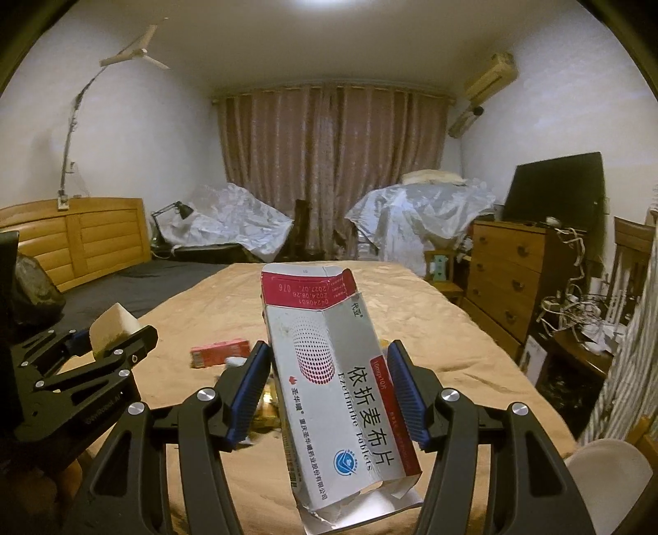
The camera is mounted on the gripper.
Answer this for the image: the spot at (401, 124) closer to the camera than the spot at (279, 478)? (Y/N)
N
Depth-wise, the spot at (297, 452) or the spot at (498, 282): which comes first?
the spot at (297, 452)
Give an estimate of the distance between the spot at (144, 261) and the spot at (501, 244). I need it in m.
about 2.50 metres
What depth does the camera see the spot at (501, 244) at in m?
about 1.29 metres
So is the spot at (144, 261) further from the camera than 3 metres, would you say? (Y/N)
N
